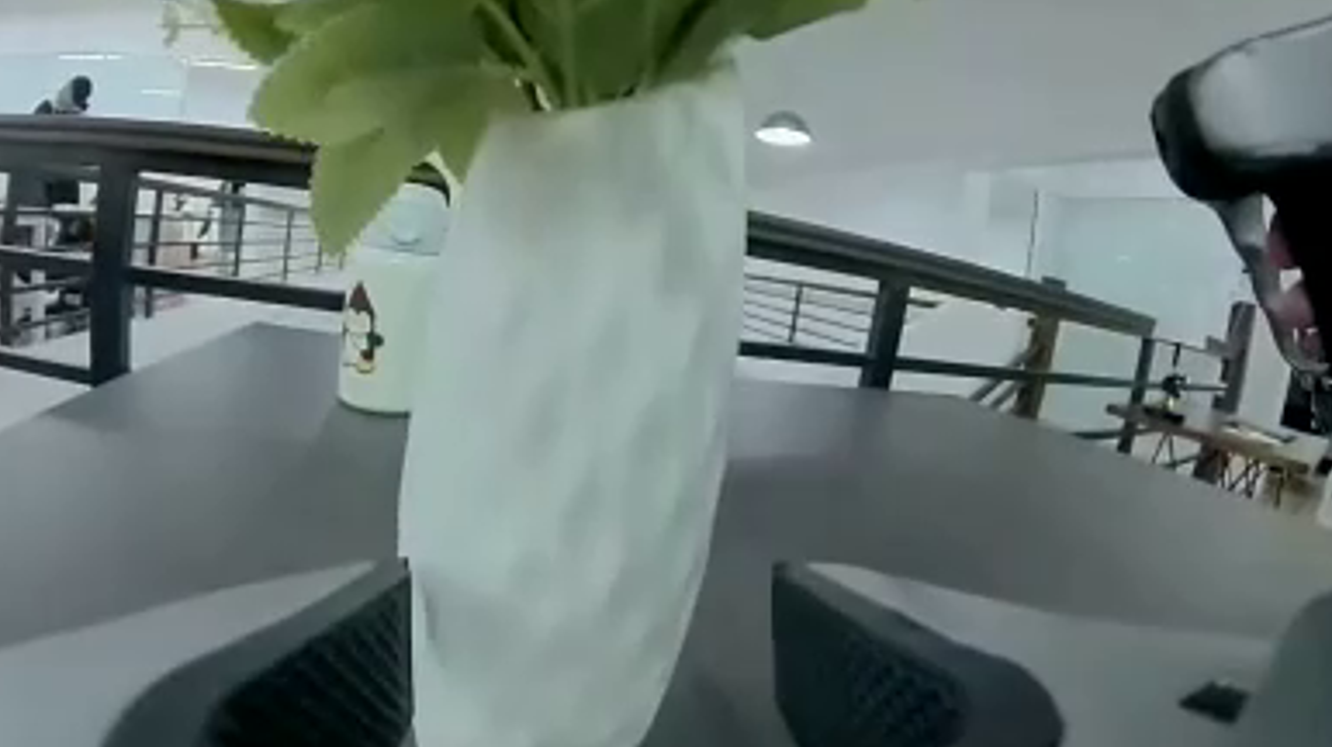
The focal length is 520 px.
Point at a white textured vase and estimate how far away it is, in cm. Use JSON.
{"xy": [579, 361], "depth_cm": 8.9}
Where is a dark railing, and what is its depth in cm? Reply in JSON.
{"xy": [171, 164], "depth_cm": 63.6}
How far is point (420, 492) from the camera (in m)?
0.100
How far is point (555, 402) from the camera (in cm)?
9.0
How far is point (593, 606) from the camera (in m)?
0.092
